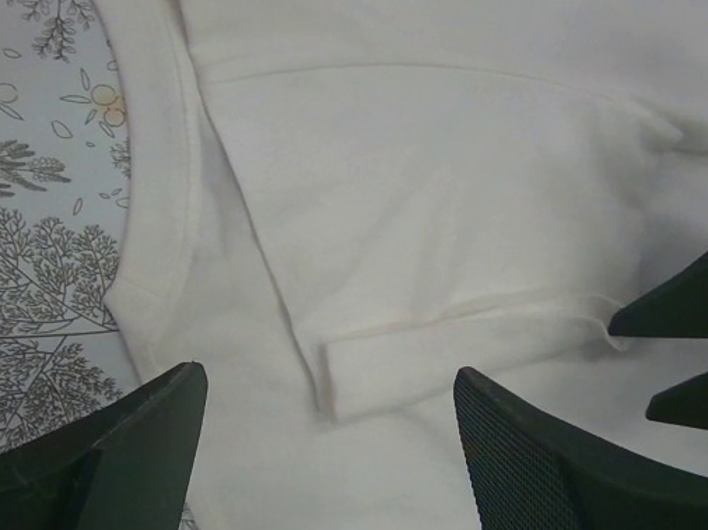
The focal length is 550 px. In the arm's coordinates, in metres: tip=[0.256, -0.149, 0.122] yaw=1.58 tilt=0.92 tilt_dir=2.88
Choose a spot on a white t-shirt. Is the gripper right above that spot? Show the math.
White t-shirt: at (407, 178)
Spot straight below the gripper: (251, 350)
Offset right in the picture ≈ 0.075 m
Offset up in the picture ≈ 0.083 m
Picture right, in the arm's axes = (cos(yaw), sin(yaw)) = (cos(1.58), sin(1.58)) = (-0.009, 1.000)
Picture up, in the arm's axes = (-sin(yaw), cos(yaw)) = (-1.000, -0.009)
Move = offset right × picture right + offset up × picture up = 0.075 × (-0.009, 1.000) + 0.083 × (-1.000, -0.009) = (-0.084, 0.074) m
New position = tip + move = (0.256, -0.149) + (-0.084, 0.074) = (0.172, -0.075) m
Length of the move = √((-0.084)² + 0.074²) = 0.112 m
Lined up (within 0.02 m)? 0.112 ≥ 0.02, so no
